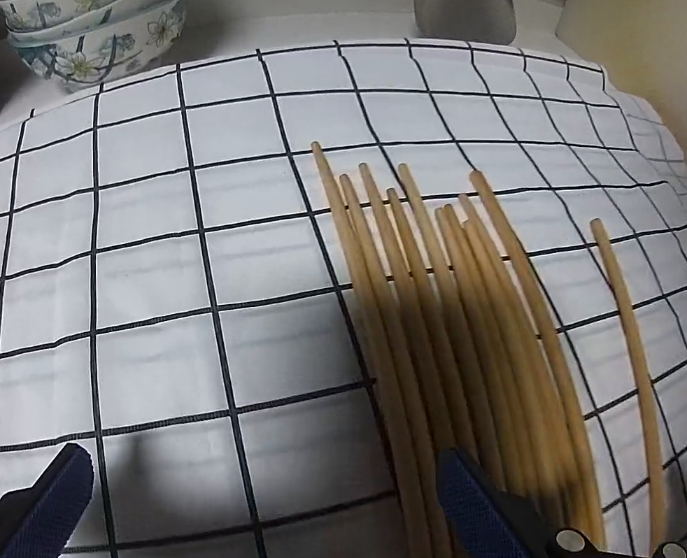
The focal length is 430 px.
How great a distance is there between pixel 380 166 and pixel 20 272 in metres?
0.175

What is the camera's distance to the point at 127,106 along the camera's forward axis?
19.5cm

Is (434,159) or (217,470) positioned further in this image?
(434,159)

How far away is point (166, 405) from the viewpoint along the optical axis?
5.13 inches

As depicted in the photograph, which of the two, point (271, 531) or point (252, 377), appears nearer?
point (271, 531)

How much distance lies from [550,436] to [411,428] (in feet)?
0.185

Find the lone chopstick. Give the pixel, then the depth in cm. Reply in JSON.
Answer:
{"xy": [632, 342], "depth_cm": 17.5}

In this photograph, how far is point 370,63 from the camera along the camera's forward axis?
236mm

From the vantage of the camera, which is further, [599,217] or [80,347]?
[599,217]

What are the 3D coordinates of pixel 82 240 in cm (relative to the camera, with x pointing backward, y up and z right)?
(-16.1, 1.9, -11.1)

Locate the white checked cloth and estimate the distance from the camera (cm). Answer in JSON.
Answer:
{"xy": [54, 294], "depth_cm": 14.5}

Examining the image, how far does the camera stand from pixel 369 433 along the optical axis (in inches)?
5.40

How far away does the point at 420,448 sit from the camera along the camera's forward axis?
13.6cm

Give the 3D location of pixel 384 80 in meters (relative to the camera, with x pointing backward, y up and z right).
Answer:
(-0.234, 0.117, 0.028)

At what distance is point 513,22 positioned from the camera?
0.283m

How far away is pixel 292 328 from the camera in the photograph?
0.154m

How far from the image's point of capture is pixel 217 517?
114 mm

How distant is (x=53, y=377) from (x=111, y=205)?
8.3cm

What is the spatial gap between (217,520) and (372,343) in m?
0.081
